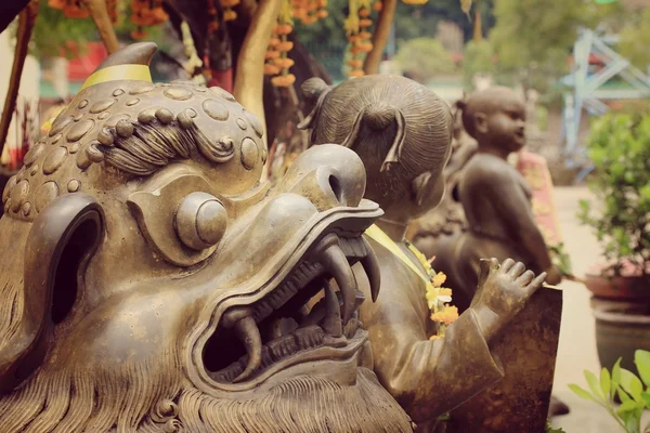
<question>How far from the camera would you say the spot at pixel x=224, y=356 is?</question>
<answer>~1.70 metres</answer>
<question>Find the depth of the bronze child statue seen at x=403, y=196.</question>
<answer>~2.15 metres</answer>
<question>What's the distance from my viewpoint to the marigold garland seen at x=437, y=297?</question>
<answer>~2.09 metres</answer>
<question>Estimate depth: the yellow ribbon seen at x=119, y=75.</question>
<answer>~1.77 metres</answer>
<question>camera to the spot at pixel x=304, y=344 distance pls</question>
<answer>~1.66 metres</answer>
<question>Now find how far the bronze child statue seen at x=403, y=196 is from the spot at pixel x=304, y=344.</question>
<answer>~0.54 metres</answer>
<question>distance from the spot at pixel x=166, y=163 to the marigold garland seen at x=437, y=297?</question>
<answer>~0.62 metres</answer>
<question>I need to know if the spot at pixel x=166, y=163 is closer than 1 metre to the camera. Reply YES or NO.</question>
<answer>NO</answer>
